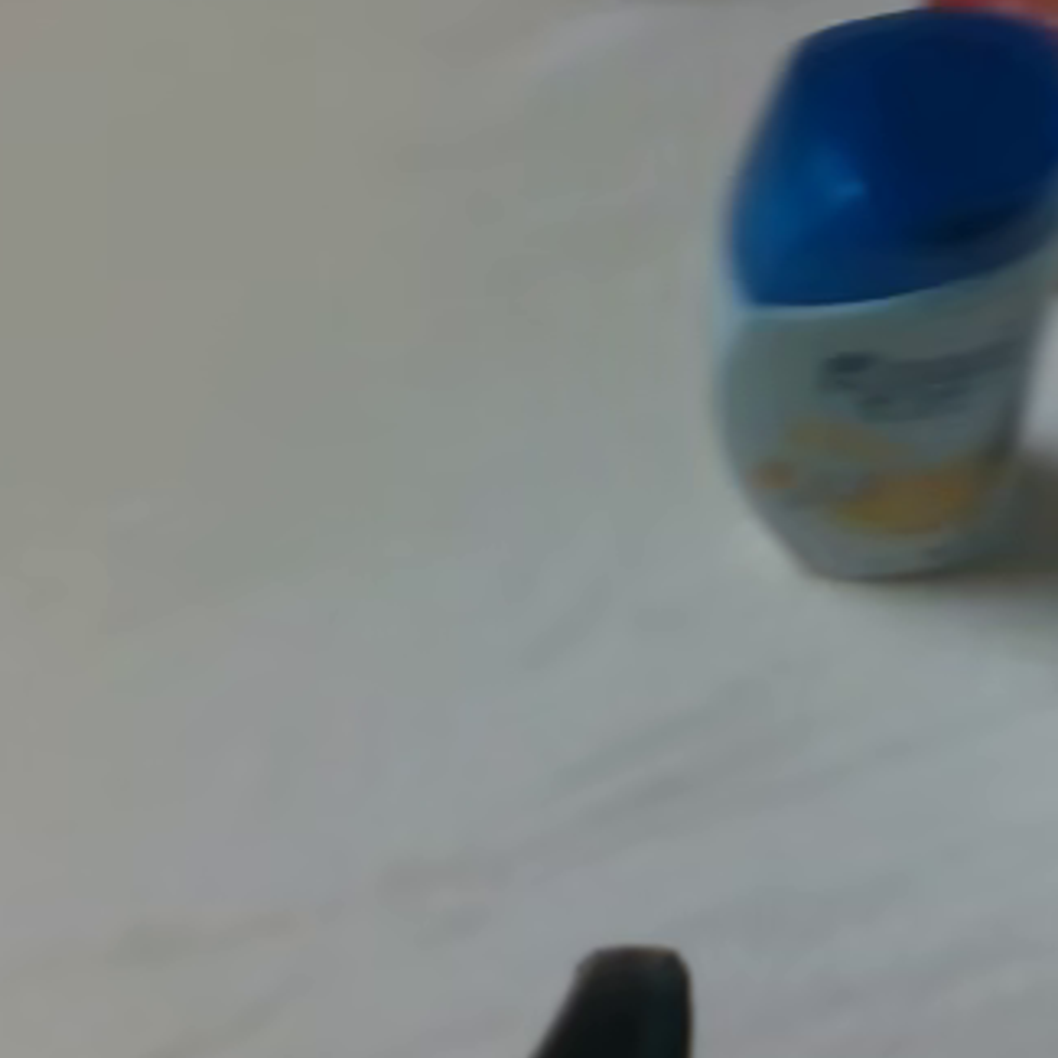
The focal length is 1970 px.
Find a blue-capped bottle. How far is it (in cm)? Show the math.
Location: (896, 291)
Edge pixels: (727, 276), (1045, 308)
Size in pixels = √((1045 - 727)² + (308 - 276)²) = 320 px
Actual size ≈ 4.7 cm
Distance from the camera = focal length · actual size / size in pixels = 1970 · 4.7 / 320 = 28.9 cm
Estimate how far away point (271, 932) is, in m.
0.384
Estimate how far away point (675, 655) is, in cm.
40.0
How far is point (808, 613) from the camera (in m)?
0.402
